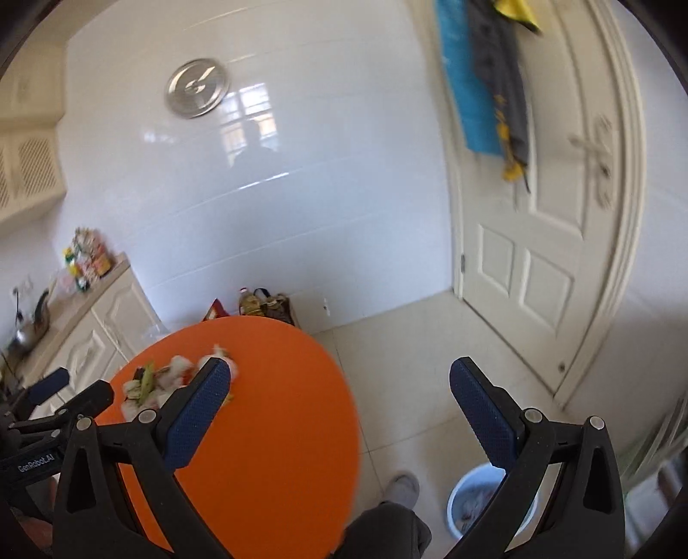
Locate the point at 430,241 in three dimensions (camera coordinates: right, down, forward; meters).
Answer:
(0.532, -0.247, 1.445)

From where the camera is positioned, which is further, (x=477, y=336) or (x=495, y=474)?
(x=477, y=336)

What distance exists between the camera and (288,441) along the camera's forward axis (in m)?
0.284

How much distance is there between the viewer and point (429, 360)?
1.213 metres

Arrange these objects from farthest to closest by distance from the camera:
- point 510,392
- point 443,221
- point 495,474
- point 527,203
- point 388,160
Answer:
point 443,221
point 388,160
point 510,392
point 527,203
point 495,474

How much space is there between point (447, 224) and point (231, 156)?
47.11 inches

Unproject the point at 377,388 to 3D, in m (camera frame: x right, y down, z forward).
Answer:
(0.183, 0.480, 1.143)

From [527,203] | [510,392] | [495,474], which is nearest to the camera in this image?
[495,474]

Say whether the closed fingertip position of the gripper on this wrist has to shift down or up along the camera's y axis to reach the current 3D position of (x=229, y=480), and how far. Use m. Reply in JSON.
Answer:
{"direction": "down", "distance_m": 0.204}

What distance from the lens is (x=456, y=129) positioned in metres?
1.005

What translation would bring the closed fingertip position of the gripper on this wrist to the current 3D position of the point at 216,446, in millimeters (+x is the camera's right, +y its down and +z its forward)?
(-166, 185, 156)

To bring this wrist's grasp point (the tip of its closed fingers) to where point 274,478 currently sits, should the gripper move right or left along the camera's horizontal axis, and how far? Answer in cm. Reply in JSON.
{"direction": "left", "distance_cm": 7.4}

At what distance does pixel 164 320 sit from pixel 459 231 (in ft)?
5.799

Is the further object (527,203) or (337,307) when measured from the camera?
(337,307)

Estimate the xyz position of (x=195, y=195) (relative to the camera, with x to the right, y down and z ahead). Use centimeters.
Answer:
(-66.5, -41.7, 106.6)

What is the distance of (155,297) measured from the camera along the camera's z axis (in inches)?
48.78

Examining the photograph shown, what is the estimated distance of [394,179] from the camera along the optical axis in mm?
1237

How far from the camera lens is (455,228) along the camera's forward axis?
4.524 feet

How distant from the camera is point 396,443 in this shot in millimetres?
885

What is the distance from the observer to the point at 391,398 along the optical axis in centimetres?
108.1

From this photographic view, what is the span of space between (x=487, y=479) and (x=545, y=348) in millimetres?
623

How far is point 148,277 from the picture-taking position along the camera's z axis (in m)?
1.176

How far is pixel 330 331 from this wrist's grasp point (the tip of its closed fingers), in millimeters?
1445

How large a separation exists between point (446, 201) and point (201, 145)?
128.8cm

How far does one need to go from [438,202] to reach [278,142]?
2.911 ft

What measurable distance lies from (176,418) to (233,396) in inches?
13.30

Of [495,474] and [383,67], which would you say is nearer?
[495,474]
